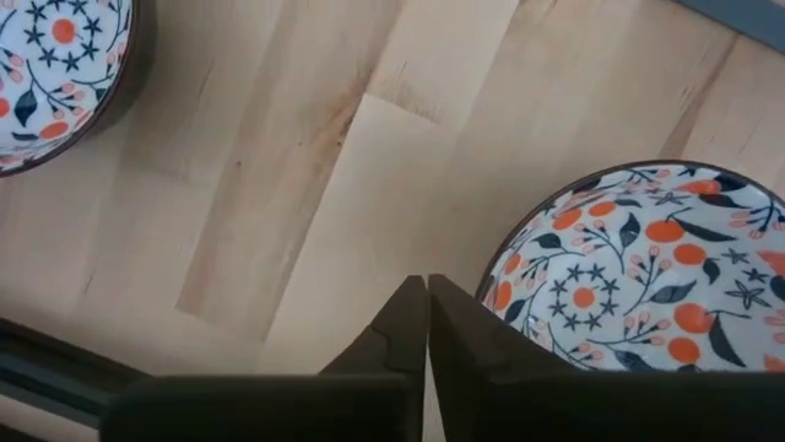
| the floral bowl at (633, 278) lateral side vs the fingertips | right |
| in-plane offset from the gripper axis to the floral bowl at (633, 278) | right 0.096 meters; down 0.027 meters |
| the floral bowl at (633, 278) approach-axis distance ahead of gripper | 0.058 meters |
